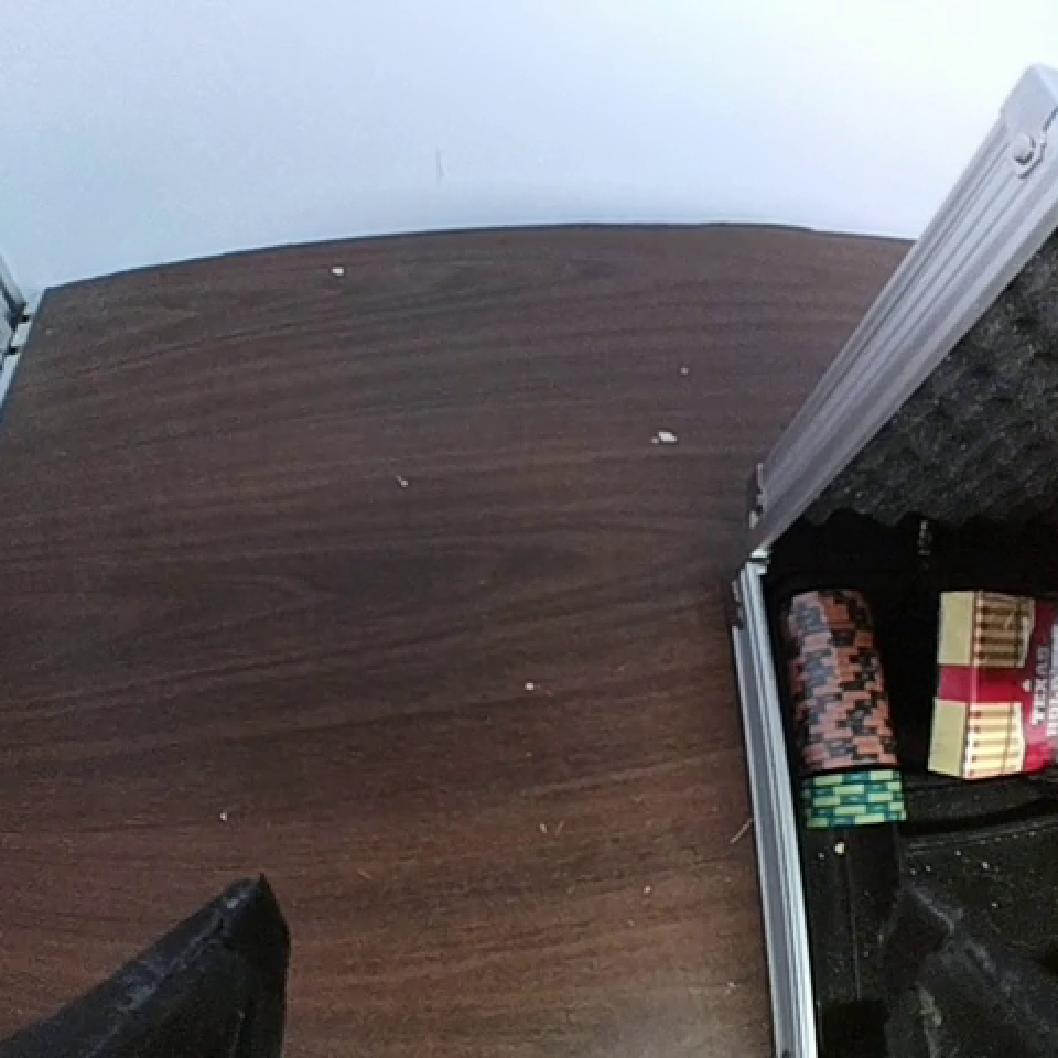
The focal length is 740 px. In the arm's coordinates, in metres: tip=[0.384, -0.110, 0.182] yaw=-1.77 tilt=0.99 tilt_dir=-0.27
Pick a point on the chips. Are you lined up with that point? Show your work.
Chips: pixel (838, 697)
Going straight down, the gripper lands at: (529, 953)
Gap right in the picture ≈ 0.105 m
Gap up in the picture ≈ 0.086 m
Picture right, in the arm's axes = (cos(yaw), sin(yaw)) = (cos(-1.77), sin(-1.77)) = (-0.198, -0.980)
Picture up, in the arm's axes = (-sin(yaw), cos(yaw)) = (0.980, -0.198)
Move = gap right · picture right + gap up · picture up = 0.105 · (-0.198, -0.980) + 0.086 · (0.980, -0.198) = (0.063, -0.120) m
New position = tip + move = (0.384, -0.110) + (0.063, -0.120) = (0.447, -0.230) m
Length of the move = √(0.063² + (-0.120)²) = 0.136 m
Lined up (within 0.02 m)? 0.136 ≥ 0.02, so no
